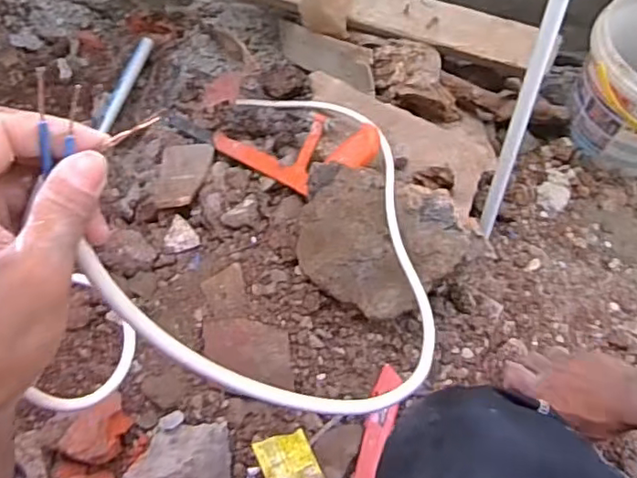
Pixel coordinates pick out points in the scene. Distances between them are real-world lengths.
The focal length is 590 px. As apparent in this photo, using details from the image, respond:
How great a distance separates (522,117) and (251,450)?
492 millimetres

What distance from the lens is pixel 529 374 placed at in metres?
0.592

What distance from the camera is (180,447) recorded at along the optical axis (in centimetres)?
67.5

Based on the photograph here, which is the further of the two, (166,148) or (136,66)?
(136,66)

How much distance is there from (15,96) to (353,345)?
755 millimetres

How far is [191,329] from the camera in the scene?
2.418ft

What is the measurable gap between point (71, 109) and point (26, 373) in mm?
971

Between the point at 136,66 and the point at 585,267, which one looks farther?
the point at 136,66

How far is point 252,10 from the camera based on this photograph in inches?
40.50

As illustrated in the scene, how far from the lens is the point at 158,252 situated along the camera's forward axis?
81.5cm

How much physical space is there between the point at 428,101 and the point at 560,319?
13.40 inches

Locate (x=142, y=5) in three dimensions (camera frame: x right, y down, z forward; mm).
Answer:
(-326, -433, 1108)

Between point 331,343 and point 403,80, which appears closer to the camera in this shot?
point 331,343

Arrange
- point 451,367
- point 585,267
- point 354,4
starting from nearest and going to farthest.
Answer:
point 451,367 → point 585,267 → point 354,4

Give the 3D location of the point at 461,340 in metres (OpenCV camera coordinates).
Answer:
(0.173, 0.123, 0.715)

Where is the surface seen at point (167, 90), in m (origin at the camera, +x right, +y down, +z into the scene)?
(-0.258, -0.255, 1.023)

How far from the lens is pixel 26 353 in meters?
0.226

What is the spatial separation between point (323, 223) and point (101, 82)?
642 mm

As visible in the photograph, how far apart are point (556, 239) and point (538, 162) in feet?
0.406

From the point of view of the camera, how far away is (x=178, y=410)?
706 mm

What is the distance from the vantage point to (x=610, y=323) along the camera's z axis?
742 millimetres

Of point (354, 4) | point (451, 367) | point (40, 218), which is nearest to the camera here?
point (40, 218)

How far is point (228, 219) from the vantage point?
793 mm
